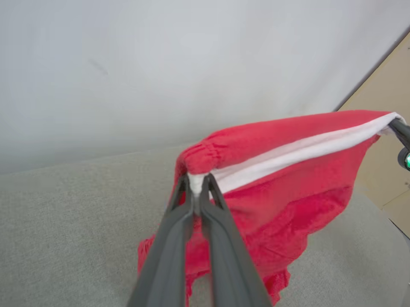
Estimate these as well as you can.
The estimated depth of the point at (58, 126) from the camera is 419 millimetres.
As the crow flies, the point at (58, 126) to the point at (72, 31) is 203 millimetres.
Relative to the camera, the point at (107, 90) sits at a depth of 411 millimetres.
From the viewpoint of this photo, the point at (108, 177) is 318 millimetres away.
